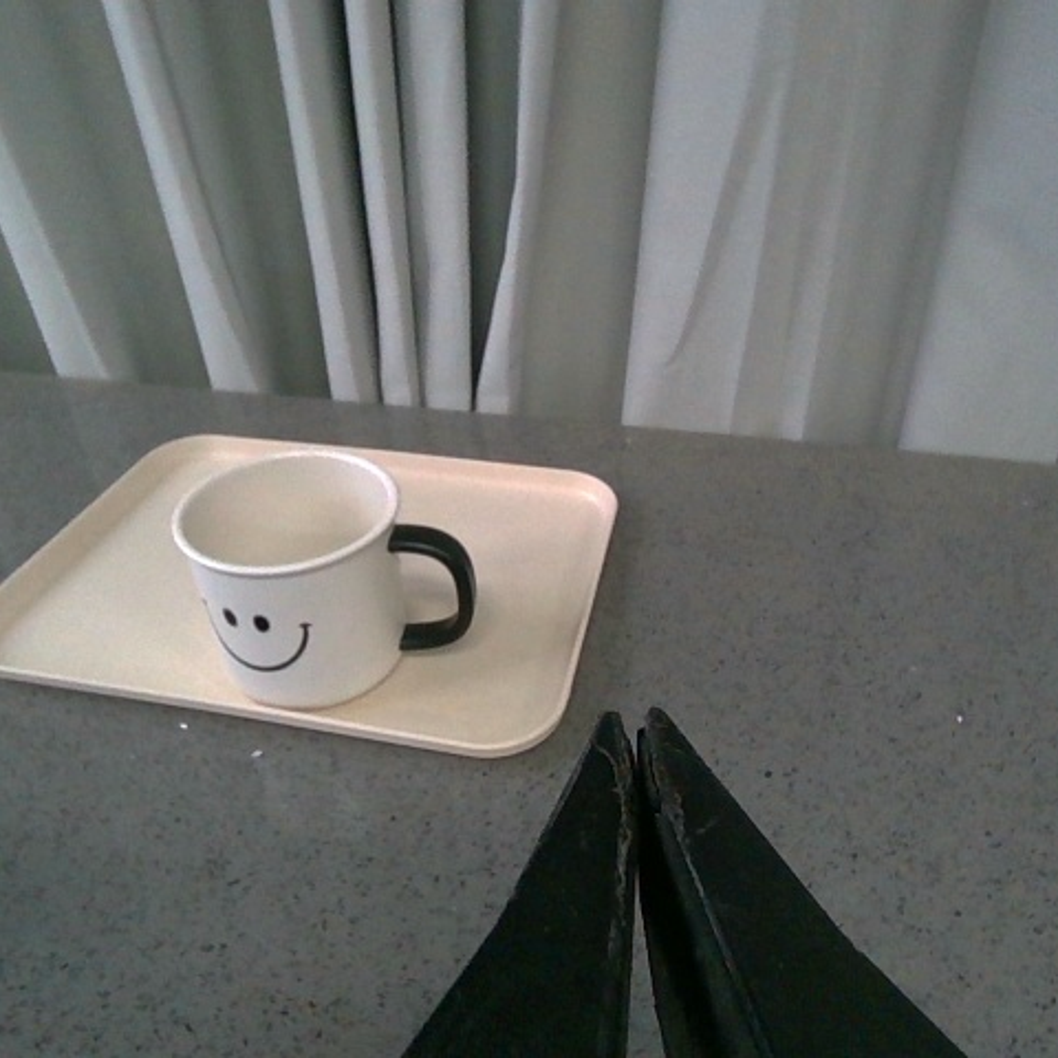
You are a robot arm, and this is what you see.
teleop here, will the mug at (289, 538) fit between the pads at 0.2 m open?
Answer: yes
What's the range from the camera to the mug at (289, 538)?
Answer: 422 mm
